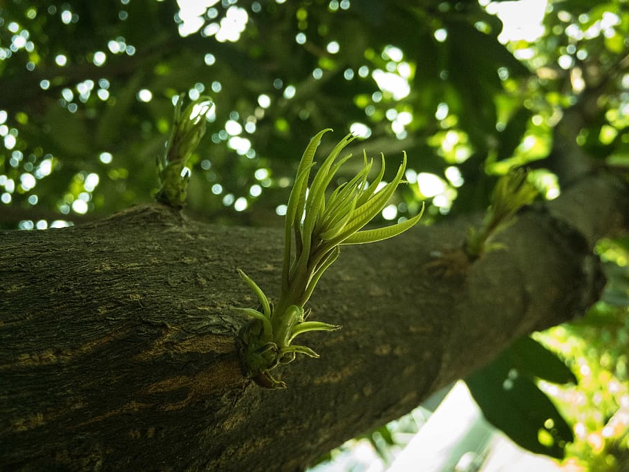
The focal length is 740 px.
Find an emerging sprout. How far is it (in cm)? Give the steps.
Location: (314, 253)
Edge pixels: (252, 376), (364, 156)
Size in pixels = sqrt((364 - 252)^2 + (376 - 156)^2) = 247 px
Physical size: about 9.3 cm
Depth = focal length * physical size / size in pixels = 740 * 9.3 / 247 = 27.9 cm
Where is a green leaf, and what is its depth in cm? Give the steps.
Location: (519, 405)
Edge pixels: (487, 366), (562, 457)
Size in pixels = sqrt((562 - 487)^2 + (457 - 366)^2) = 118 px
Physical size: about 9.5 cm
Depth = focal length * physical size / size in pixels = 740 * 9.5 / 118 = 59.6 cm
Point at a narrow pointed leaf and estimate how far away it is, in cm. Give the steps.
Location: (372, 206)
Edge pixels: (338, 243), (406, 155)
Size in pixels = sqrt((406 - 338)^2 + (243 - 155)^2) = 111 px
Physical size: about 4.1 cm
Depth = focal length * physical size / size in pixels = 740 * 4.1 / 111 = 27.3 cm
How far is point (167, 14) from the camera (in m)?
0.656
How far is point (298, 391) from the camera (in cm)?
34.0
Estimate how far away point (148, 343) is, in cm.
28.0
